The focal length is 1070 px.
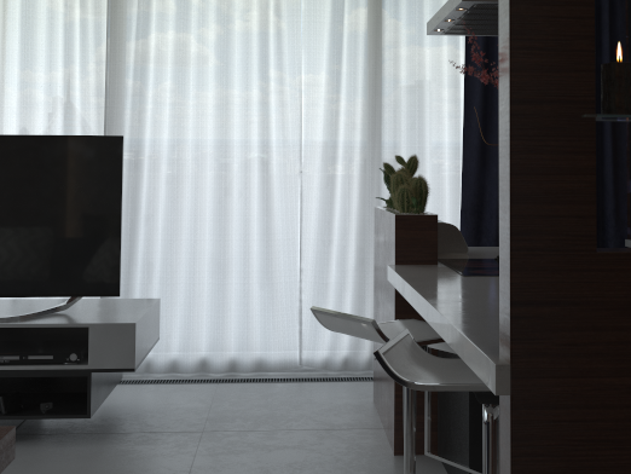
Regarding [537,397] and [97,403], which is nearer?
[537,397]

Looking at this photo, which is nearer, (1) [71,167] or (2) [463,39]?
(1) [71,167]

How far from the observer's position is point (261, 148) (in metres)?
6.06

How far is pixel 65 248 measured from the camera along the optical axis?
477cm

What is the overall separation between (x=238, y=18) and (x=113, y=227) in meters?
1.84

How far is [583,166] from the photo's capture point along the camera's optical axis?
6.94ft

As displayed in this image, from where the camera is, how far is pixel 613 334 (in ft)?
7.01

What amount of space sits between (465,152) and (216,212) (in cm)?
145

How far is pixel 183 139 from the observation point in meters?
6.07

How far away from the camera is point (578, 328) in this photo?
7.00ft

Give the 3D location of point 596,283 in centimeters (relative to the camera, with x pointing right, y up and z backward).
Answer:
(56, -9, -213)

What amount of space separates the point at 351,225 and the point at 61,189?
1920 millimetres

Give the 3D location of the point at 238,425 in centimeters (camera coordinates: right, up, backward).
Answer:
(-34, -83, -498)

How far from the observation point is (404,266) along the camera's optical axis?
4304mm

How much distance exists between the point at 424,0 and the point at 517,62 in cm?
414

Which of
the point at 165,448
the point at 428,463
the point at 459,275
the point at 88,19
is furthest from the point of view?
the point at 88,19

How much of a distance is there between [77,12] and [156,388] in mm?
2139

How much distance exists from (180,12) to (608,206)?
8.83ft

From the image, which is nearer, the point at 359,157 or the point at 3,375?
the point at 3,375

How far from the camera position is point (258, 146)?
611 cm

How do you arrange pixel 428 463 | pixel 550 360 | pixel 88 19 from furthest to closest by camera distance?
pixel 88 19 → pixel 428 463 → pixel 550 360

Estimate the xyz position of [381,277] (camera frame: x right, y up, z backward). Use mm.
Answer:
(307, -184, -4999)

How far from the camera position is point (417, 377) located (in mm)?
2669
